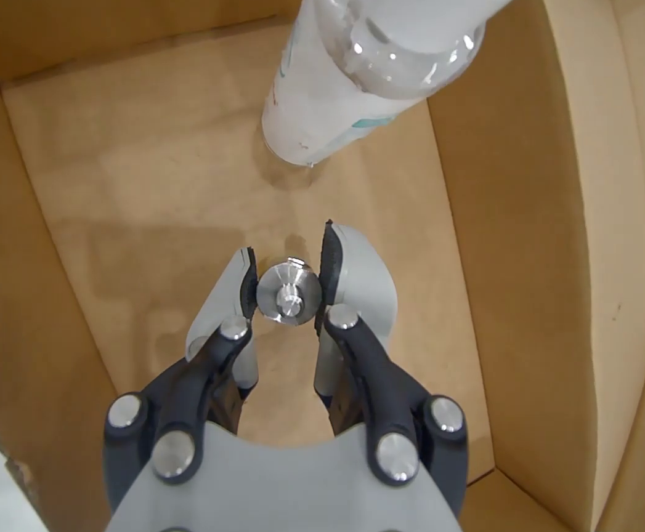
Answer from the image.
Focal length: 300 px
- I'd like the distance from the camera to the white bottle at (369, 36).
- 5.4 centimetres
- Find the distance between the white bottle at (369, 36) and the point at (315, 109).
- 3.3 centimetres
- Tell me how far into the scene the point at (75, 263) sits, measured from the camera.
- 12.5 centimetres
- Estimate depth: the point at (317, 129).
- 9.6 centimetres
